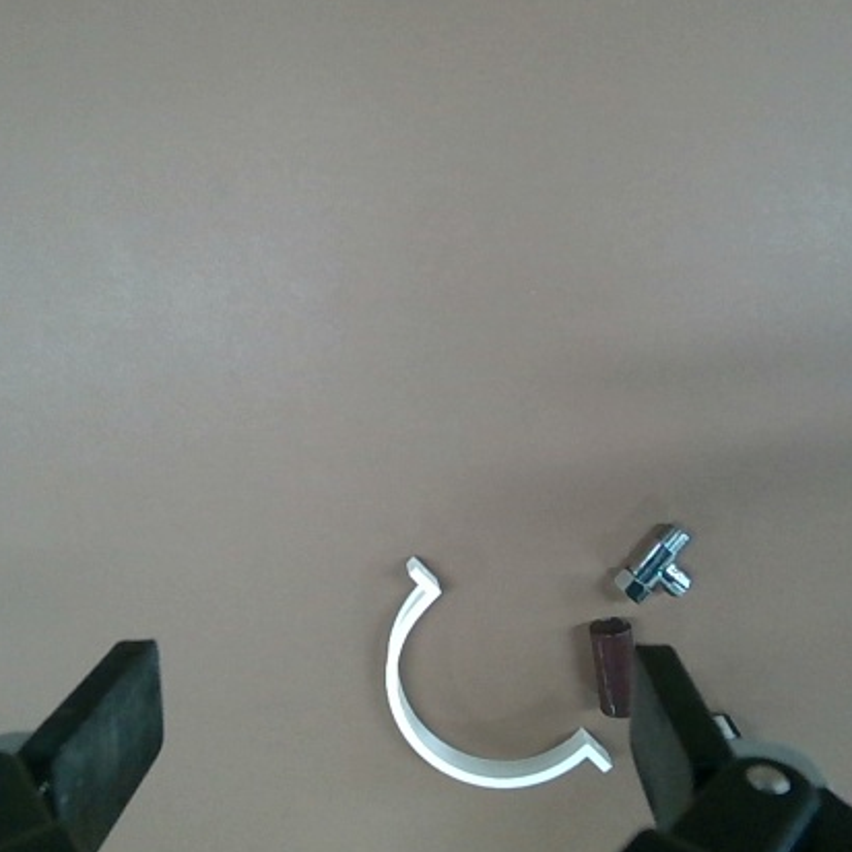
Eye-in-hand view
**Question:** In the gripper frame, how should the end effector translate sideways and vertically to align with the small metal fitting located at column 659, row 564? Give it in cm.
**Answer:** 15.5 cm right and 9.2 cm down

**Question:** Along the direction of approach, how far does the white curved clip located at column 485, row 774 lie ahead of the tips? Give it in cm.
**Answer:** approximately 37.4 cm

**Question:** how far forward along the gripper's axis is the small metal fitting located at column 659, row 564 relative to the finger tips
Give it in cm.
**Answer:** approximately 37.5 cm

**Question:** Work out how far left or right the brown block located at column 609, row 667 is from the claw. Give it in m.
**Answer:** 0.122 m right

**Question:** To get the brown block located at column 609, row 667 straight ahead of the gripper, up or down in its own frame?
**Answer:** down

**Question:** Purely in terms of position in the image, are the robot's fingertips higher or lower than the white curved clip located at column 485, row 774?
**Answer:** higher

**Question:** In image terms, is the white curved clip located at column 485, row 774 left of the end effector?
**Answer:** no

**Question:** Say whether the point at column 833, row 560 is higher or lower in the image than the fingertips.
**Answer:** higher

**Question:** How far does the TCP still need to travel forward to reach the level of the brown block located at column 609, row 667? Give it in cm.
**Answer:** approximately 37.0 cm

